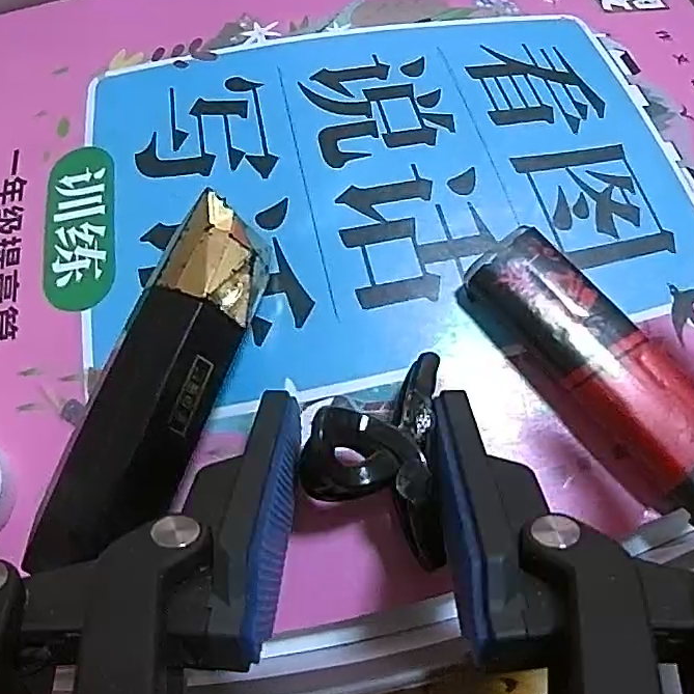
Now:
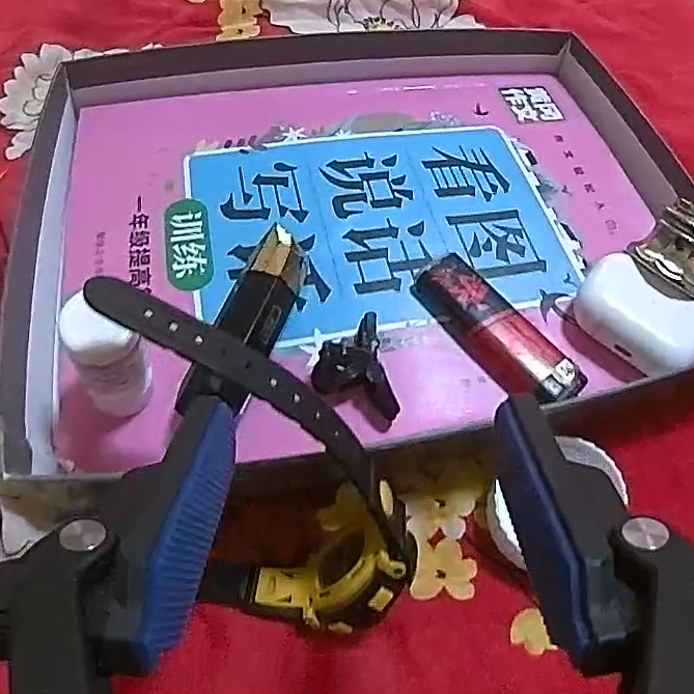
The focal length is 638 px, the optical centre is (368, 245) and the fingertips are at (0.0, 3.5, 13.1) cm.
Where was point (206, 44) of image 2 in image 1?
out of view
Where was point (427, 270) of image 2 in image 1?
[488, 261]
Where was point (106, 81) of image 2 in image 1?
out of view
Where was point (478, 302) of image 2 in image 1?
[582, 323]
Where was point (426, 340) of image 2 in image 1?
[486, 396]
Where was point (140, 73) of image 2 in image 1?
out of view
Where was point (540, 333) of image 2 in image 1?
[684, 374]
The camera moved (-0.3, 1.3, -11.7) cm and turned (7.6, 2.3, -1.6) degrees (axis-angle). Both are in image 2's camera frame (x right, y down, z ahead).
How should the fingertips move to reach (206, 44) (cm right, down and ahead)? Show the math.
Match in image 1: out of view, so can't triangulate
Depth: about 31.7 cm
Right of the camera: about -8.5 cm
Down from the camera: about -10.7 cm
From the fingertips = (right, down, depth) - fingertips = (-8.5, -10.7, 31.7) - (0.0, 3.5, 13.1) = (-8.5, -14.2, 18.6) cm
Between the fingers? no
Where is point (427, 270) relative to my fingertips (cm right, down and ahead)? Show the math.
Match in image 1: (488, 261)
Lens distortion: small
With the camera's turn undone = (488, 261) rotated by (-7.6, -2.3, 1.6) degrees = (461, 349)
Parallax in y = 349 - 270 = 79 px
Pixels from centre = 349 - 245 = 104 px
Depth = (focal length * move down - pixels from centre * move ahead) / parallax = (638 * 1.3 - 104 * (-11.7)) / 79 = (829.4 - (-1216.8)) / 79 = 2046.2 / 79 = 25.9 cm
Right of the camera = (x - centre x) * depth / focal length = (427 - 368) * 25.9 / 638 = 2.4 cm
Down from the camera = (y - centre y) * depth / focal length = (270 - 245) * 25.9 / 638 = 1.0 cm
From the fingertips = (right, down, depth) - fingertips = (2.4, 1.0, 25.9) - (0.0, 3.5, 13.1) = (2.4, -2.5, 12.8) cm
Between the fingers? no
